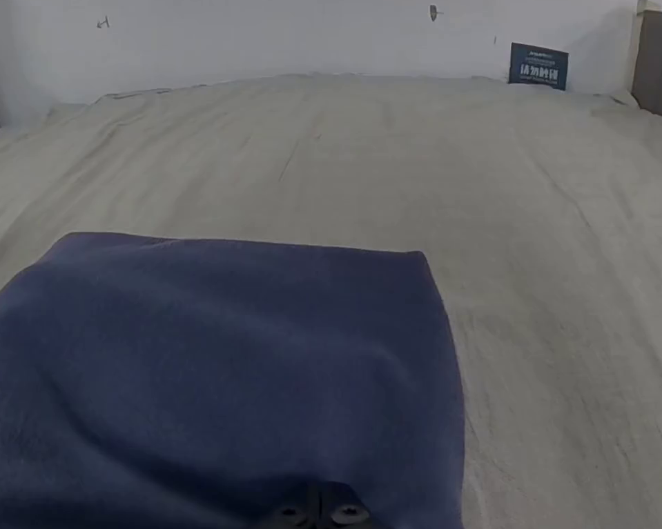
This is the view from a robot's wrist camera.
Distance from the surface at x=53, y=94 to the surface at x=369, y=266? Tell me briefly.
About 1511 millimeters apart.
i need the depth for the surface at x=53, y=94
Answer in a sentence.
Its depth is about 1103 millimeters.
Depth estimate for the surface at x=190, y=347, please. Answer in a sentence.
The camera is 128 millimeters from the surface at x=190, y=347.
Tell me which of the surface at x=332, y=374 and the surface at x=526, y=172 sits nearer to the lens. Answer in a sentence.
The surface at x=332, y=374 is closer to the camera.
Distance of the surface at x=212, y=391 from the lens? Tell me briefly.
Looks like 119 millimeters.
What's the distance to the surface at x=642, y=394 from the camera position? Tell me briefly.
138 millimeters, roughly.
Please tell me the depth of the surface at x=369, y=266 as seen from the camera. Tell me briefly.
Roughly 166 millimeters from the viewpoint.
Distance from the surface at x=190, y=347 to the surface at x=212, y=391? Tell me briefly.
Somewhere around 19 millimeters.
